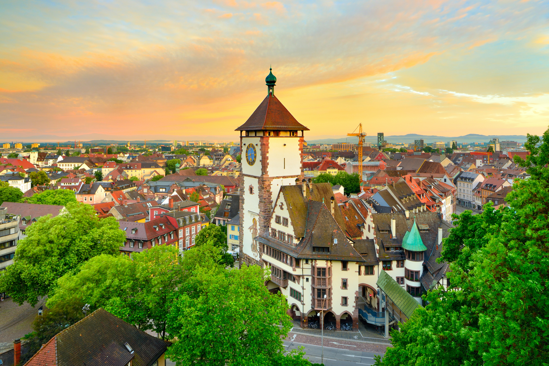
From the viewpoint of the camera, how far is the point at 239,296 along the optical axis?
22719 mm

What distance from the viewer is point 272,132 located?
43062 millimetres

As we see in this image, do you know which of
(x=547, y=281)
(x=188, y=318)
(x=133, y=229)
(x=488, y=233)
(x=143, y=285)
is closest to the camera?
(x=547, y=281)

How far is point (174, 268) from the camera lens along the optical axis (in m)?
28.9

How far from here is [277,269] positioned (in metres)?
41.2

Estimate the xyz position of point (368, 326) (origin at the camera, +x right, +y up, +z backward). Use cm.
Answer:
(1064, -1632, -3878)

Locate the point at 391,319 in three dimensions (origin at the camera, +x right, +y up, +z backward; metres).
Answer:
(12.63, -14.75, -37.00)

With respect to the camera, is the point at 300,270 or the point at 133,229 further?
the point at 133,229

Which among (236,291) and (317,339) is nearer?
(236,291)

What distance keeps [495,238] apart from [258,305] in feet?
46.2

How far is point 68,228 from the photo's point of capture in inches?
1650

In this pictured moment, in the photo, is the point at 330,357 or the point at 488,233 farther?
the point at 330,357

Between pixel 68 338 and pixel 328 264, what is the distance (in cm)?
2445

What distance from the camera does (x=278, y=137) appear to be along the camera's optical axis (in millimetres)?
43156

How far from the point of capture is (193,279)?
26328mm

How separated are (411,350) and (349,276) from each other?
65.1ft

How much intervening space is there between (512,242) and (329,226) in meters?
24.8

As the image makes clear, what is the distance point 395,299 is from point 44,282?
37.9m

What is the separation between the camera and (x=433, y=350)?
1488cm

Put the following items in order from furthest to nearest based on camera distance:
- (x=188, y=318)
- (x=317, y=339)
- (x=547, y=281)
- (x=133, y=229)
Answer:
(x=133, y=229)
(x=317, y=339)
(x=188, y=318)
(x=547, y=281)

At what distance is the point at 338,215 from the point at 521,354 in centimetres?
3173

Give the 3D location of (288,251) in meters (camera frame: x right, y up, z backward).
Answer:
(1.56, -7.75, -38.47)

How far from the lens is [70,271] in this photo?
118ft
